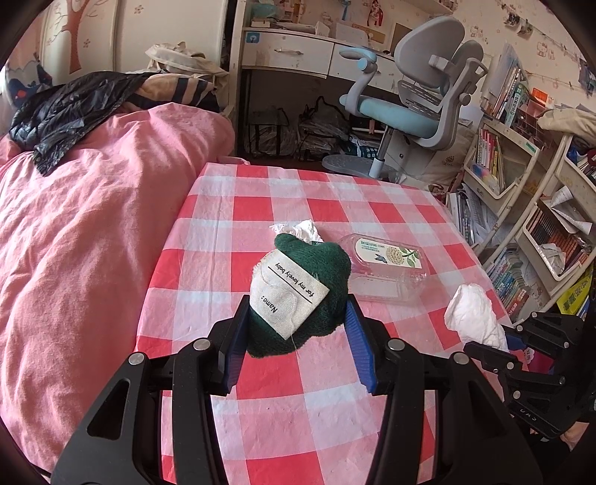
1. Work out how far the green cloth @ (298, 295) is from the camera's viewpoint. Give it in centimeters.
10.3
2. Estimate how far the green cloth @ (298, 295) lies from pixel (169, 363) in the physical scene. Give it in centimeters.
6.4
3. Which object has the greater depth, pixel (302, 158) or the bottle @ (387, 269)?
pixel (302, 158)
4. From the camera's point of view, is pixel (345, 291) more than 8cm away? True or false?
true
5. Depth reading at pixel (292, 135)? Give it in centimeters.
130.2
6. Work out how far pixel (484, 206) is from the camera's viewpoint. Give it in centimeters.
74.8
